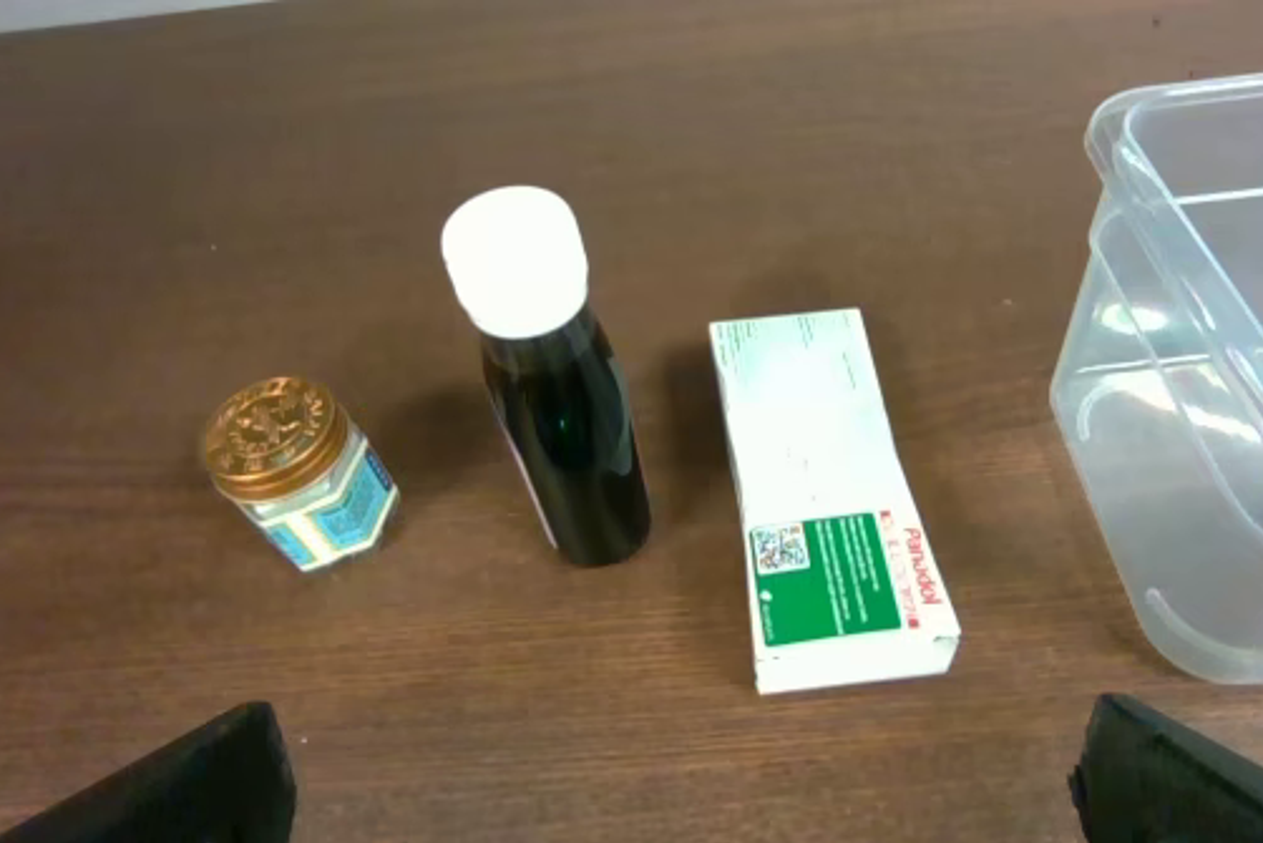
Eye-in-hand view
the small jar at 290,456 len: 2.3 inches
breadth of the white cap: 1.1 inches
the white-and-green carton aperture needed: 1.8 inches
